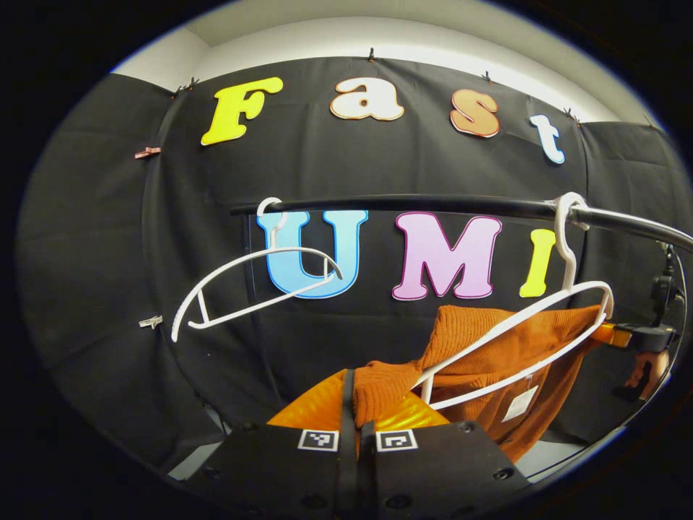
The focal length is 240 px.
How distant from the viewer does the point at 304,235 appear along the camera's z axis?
661 millimetres

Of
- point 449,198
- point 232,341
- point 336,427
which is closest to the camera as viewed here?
point 336,427

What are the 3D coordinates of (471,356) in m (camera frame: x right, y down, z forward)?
(0.105, 0.092, 0.158)

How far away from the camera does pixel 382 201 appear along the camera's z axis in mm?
225

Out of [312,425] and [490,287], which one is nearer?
[312,425]

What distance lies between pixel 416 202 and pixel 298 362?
30.43 inches

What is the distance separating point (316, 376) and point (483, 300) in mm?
685

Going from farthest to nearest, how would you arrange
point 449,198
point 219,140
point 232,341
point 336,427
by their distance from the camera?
1. point 232,341
2. point 219,140
3. point 449,198
4. point 336,427

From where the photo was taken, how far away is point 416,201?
203mm

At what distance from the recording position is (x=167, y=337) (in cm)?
66.7

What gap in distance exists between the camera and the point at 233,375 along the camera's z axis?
783 millimetres

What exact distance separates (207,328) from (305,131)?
849mm

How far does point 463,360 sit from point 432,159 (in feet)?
2.173

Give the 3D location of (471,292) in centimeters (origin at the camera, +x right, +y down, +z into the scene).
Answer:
(40.9, 11.9, 67.3)

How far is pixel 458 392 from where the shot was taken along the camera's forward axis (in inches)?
6.17

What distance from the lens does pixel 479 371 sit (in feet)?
0.515

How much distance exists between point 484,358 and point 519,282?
0.726 meters

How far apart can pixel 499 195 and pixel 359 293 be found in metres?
0.610

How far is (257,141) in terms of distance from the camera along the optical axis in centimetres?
60.9

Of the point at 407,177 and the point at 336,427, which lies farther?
the point at 407,177

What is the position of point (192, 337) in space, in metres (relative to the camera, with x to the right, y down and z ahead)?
(-0.616, 0.343, 0.717)

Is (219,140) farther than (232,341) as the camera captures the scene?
No

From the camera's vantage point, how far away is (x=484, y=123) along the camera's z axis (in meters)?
0.582
